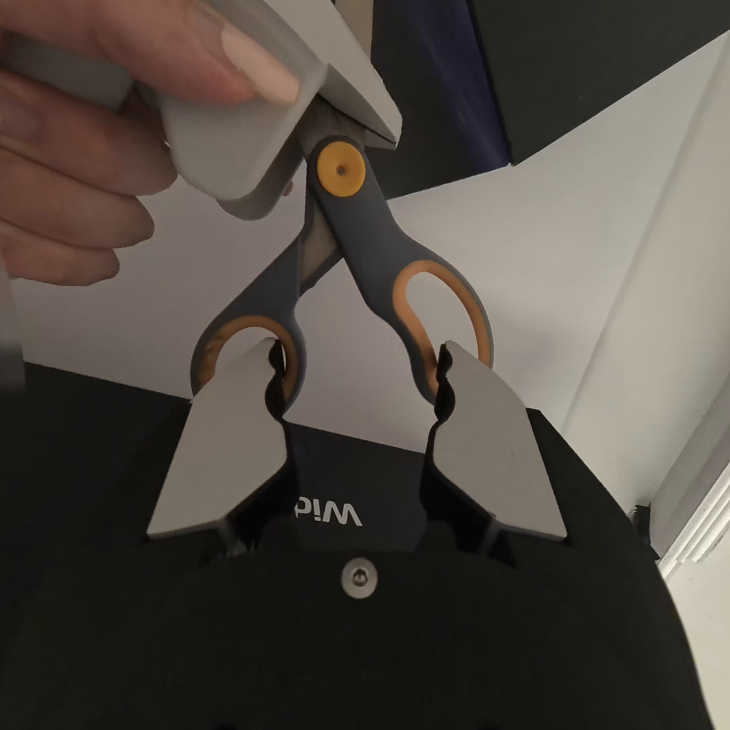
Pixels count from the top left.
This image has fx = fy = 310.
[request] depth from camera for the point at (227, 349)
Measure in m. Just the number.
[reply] 0.345
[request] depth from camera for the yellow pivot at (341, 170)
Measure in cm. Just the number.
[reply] 10.4
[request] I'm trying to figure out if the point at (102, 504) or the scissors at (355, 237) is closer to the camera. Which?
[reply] point at (102, 504)
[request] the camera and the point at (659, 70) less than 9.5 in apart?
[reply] yes
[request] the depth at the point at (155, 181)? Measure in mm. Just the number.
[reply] 105
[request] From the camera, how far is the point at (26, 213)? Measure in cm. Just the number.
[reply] 8.7
